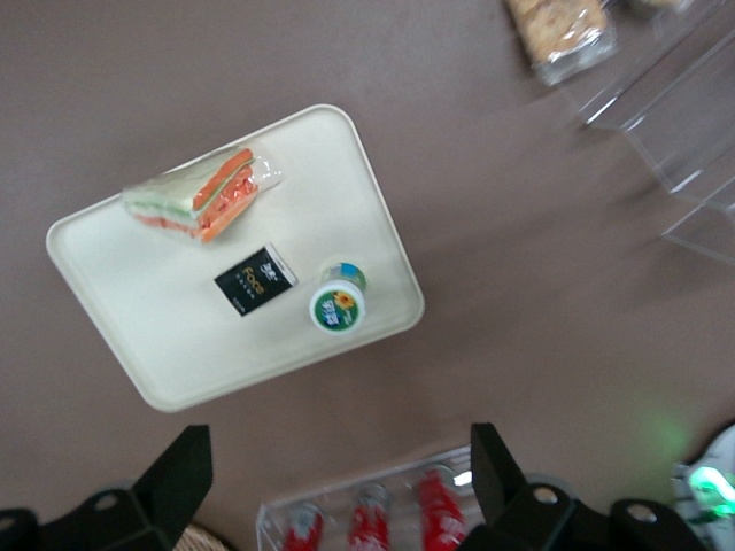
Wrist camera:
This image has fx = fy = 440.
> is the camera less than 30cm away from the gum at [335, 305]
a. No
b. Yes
a
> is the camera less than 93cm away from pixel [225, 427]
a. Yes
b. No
a
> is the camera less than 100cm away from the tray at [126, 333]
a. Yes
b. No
a
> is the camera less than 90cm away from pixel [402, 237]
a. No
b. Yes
b
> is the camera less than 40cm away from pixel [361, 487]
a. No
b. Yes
a
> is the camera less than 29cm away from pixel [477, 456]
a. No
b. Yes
b
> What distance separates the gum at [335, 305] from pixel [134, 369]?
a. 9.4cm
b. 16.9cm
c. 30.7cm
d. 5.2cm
c
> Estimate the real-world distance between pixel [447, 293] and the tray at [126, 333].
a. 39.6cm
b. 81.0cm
a
